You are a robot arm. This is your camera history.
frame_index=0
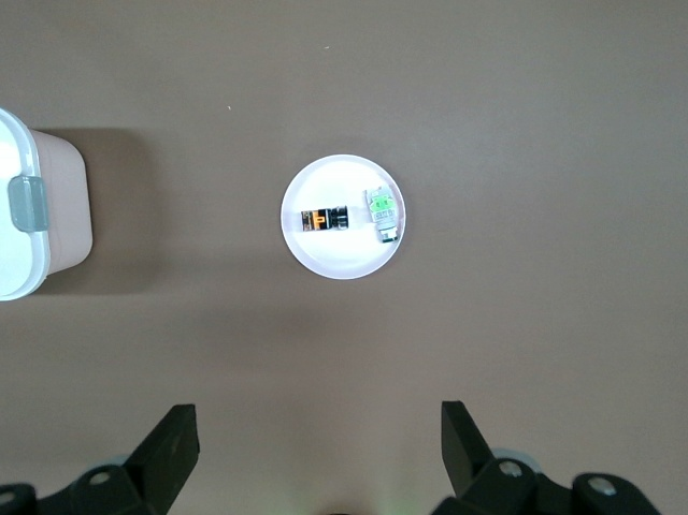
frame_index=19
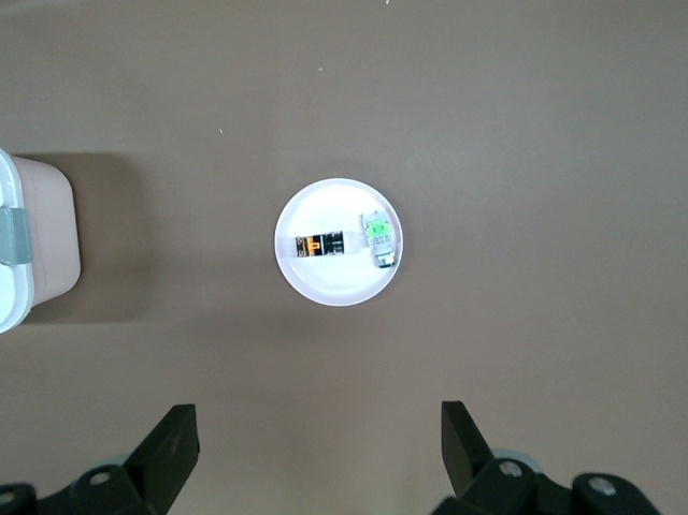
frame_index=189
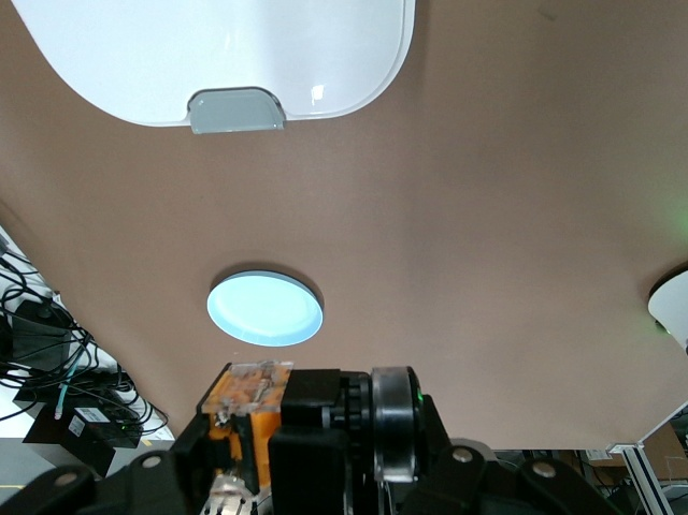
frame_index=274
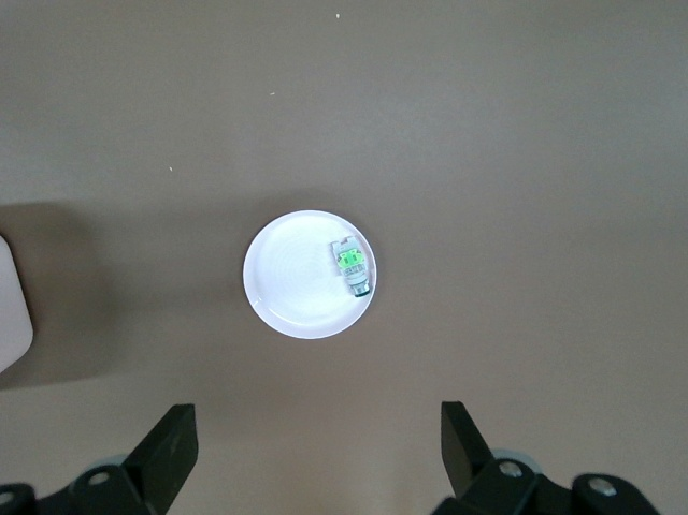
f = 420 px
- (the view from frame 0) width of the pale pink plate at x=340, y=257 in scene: 18 cm
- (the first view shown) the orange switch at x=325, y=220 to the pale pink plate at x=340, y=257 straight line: 6 cm
